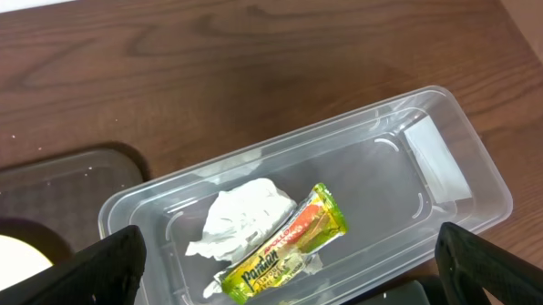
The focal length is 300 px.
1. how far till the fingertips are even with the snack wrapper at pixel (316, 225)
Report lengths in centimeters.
15.2cm
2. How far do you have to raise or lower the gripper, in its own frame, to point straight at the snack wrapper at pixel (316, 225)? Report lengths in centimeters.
down: 11.7cm
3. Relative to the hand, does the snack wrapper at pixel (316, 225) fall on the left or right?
right
